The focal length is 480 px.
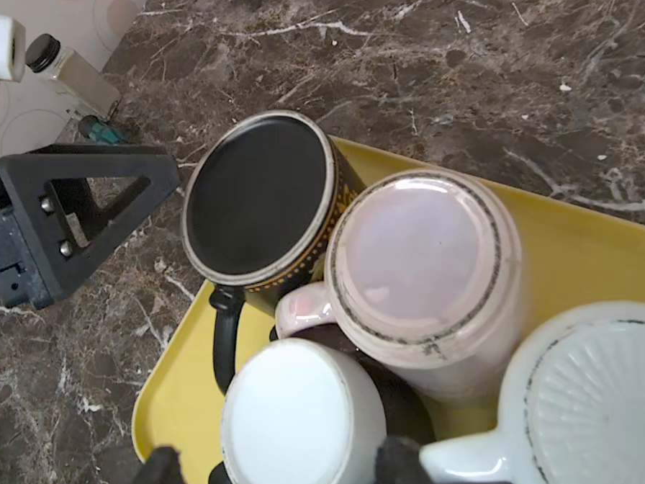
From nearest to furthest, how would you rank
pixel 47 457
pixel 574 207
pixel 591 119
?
pixel 574 207
pixel 591 119
pixel 47 457

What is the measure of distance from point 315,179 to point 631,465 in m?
0.164

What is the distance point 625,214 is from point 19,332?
533mm

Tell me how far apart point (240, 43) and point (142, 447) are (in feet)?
1.256

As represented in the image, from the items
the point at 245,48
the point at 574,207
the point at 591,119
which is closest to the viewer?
the point at 574,207

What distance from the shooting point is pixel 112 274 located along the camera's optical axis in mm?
458

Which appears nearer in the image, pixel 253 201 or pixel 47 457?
pixel 253 201

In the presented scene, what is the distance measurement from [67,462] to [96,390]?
0.054 m

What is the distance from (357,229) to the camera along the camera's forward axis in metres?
0.227

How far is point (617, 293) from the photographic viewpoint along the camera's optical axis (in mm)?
282

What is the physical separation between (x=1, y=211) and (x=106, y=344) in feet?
0.778

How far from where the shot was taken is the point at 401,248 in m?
0.214

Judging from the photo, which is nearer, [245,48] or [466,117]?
[466,117]

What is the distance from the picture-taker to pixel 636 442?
185 millimetres

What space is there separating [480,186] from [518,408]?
8.3cm

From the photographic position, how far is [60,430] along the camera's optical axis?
0.412 m

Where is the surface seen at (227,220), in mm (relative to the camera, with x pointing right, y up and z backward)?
(-54, 12, -270)

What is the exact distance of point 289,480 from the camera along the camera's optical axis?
21.3 centimetres

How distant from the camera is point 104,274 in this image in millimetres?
463

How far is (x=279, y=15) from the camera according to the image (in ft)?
1.657

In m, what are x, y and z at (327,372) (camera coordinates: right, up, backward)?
(0.001, -0.053, -0.222)

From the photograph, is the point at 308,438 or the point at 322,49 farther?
the point at 322,49

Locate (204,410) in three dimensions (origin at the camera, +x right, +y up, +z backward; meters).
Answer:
(-0.087, -0.113, -0.358)
